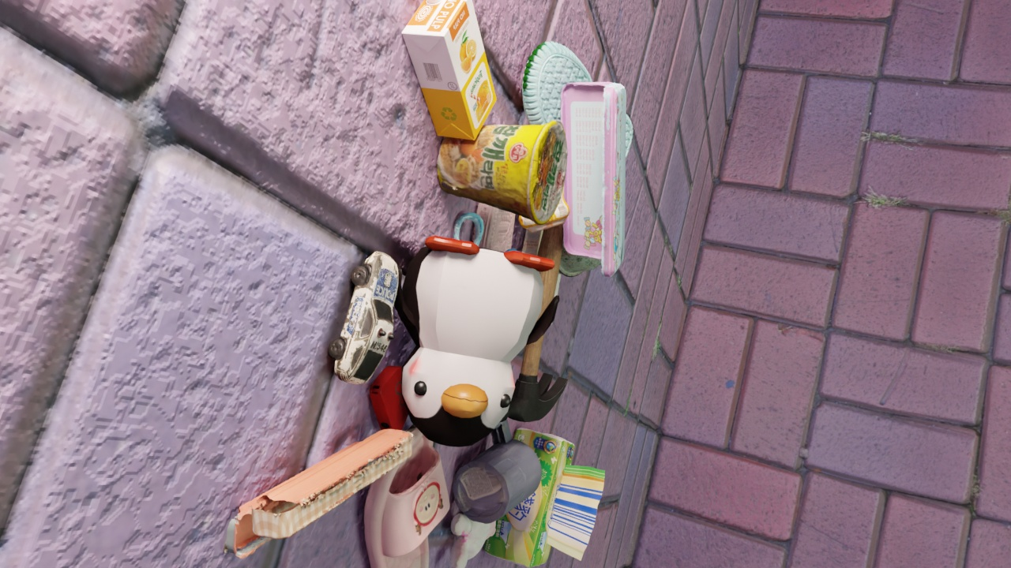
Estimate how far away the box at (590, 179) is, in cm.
84.3
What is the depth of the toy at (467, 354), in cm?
68.6
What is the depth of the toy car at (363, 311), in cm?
60.8
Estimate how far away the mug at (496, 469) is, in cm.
93.3
